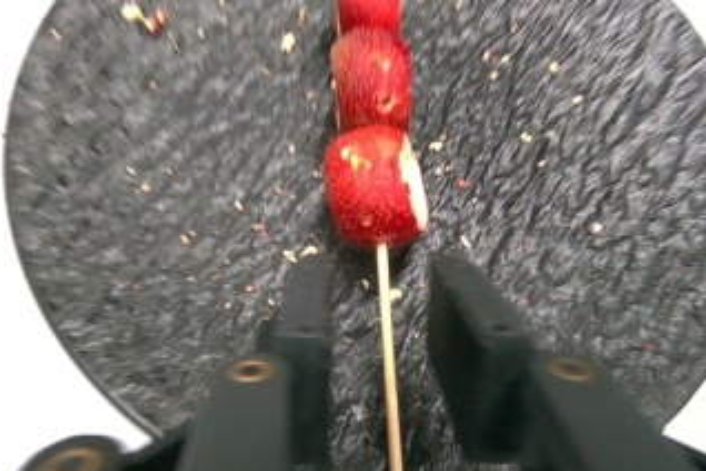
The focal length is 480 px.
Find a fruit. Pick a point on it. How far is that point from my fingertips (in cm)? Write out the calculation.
Where the fingertips would meet: pixel (372, 298), depth ≈ 11.4 cm
Fruit: pixel (371, 165), depth ≈ 9.4 cm
Forward = object depth - fingertip depth = 9.4 - 11.4 = -2.0 cm
Right of the fingertips ≈ -0.2 cm
Down from the fingertips ≈ -2.7 cm
Distance = √(forward² + right² + down²) = √((-2.0)² + (-0.2)² + (-2.7)²) = 3.4 cm
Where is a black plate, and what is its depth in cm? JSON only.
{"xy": [587, 167], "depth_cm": 14.7}
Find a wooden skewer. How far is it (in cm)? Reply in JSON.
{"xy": [394, 438], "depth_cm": 10.8}
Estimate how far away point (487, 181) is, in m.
0.146
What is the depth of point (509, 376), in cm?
7.4
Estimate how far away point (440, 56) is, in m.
0.159
